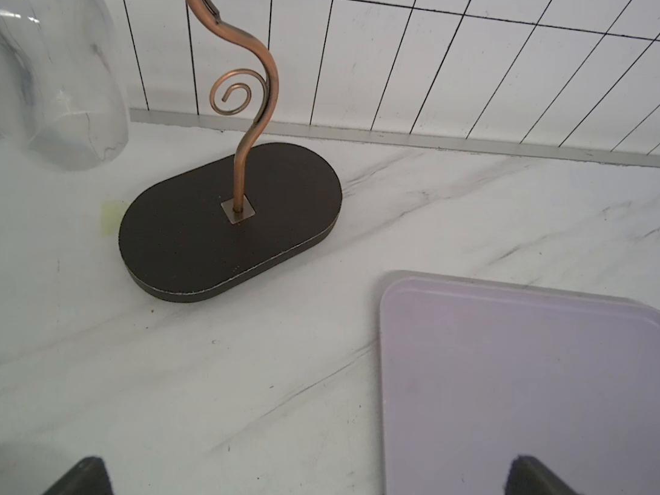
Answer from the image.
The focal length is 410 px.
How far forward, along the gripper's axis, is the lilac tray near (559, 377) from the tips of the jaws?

8.2 inches

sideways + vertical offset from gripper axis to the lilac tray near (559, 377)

right 9.0 inches, then down 6.8 inches

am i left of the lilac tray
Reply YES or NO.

YES

